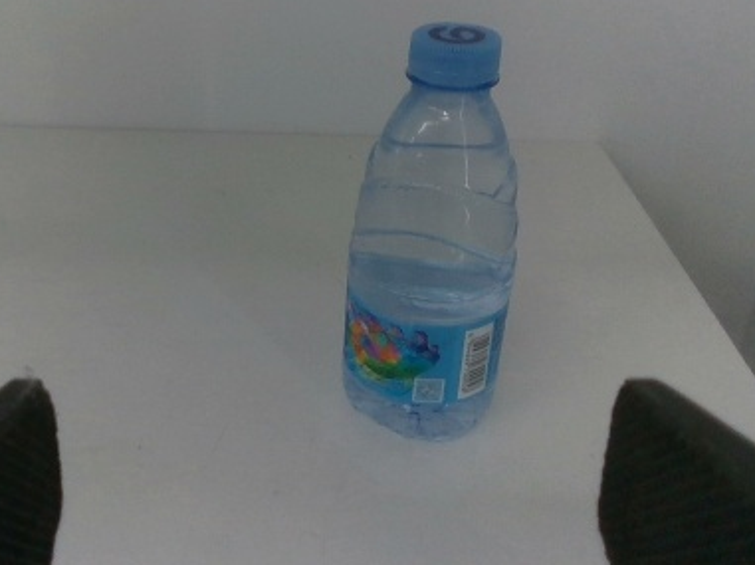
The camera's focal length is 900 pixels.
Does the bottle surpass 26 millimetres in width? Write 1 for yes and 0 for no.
1
